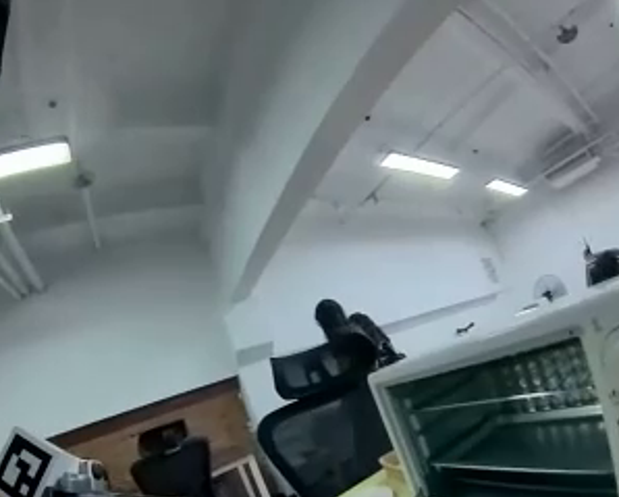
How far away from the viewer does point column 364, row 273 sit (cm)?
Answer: About 414.3 centimeters.
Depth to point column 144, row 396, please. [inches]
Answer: About 101.6 inches.
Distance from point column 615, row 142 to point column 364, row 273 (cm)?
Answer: About 465.6 centimeters.
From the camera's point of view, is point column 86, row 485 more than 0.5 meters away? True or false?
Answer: False.
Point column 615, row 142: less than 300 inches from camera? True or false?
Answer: True.
